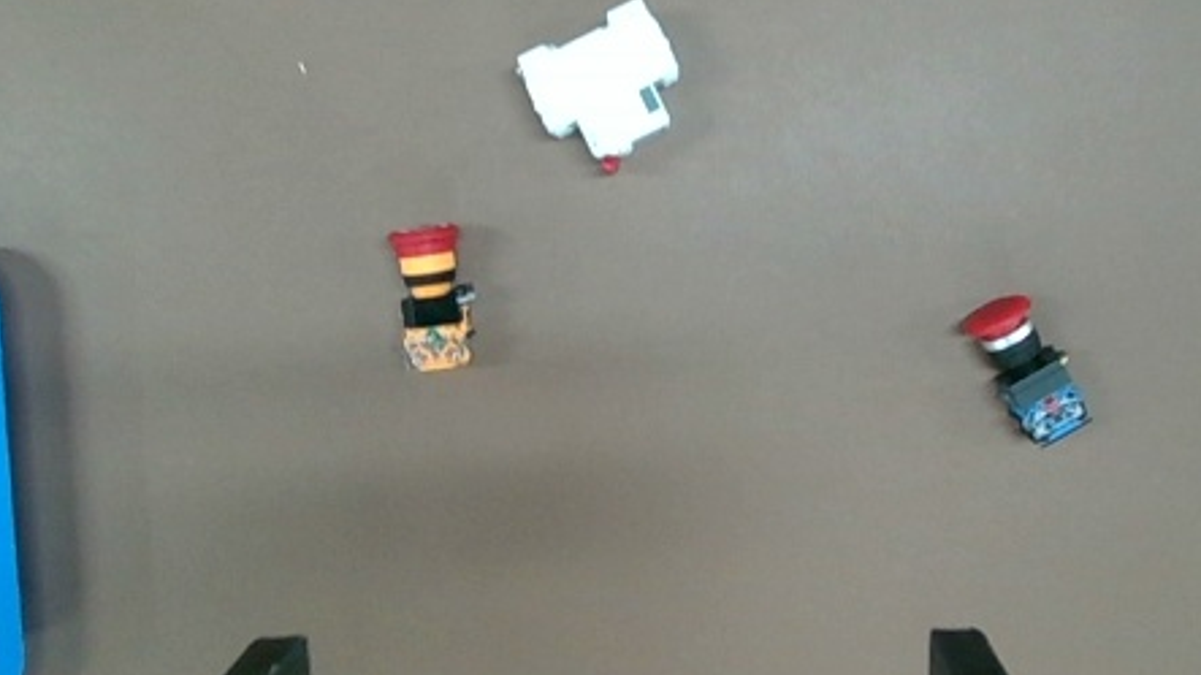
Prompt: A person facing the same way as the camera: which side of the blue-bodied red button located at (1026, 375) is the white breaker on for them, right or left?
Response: left

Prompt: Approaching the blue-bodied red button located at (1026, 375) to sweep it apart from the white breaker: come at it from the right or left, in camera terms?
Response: left

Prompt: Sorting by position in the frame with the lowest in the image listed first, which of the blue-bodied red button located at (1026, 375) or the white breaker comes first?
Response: the blue-bodied red button

